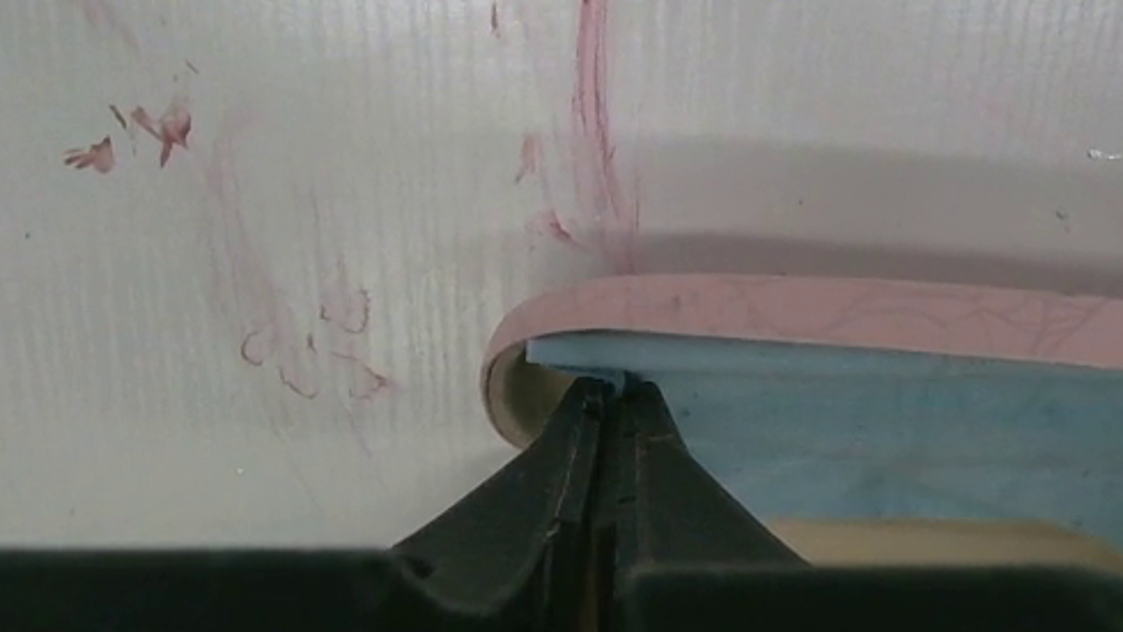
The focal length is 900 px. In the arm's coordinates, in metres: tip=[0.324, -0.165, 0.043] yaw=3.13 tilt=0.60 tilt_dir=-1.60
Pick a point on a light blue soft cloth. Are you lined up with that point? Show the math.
Light blue soft cloth: pixel (816, 433)
Spot straight below the gripper: (621, 345)
Gap right in the image ~ 0.036 m
Gap up in the image ~ -0.012 m
Image right, in the arm's axes = (cos(yaw), sin(yaw)) = (cos(3.13), sin(3.13)) = (-1.000, 0.012)
Image up, in the arm's axes = (-sin(yaw), cos(yaw)) = (-0.012, -1.000)
Move = gap right * image right + gap up * image up = 0.036 * (-1.000, 0.012) + (-0.012) * (-0.012, -1.000) = (-0.036, 0.012) m
New position = tip + move = (0.324, -0.165) + (-0.036, 0.012) = (0.288, -0.153) m
Length of the move = sqrt((-0.036)**2 + 0.012**2) = 0.038 m
Lined up (within 0.02 m)? 0.038 >= 0.02, so no
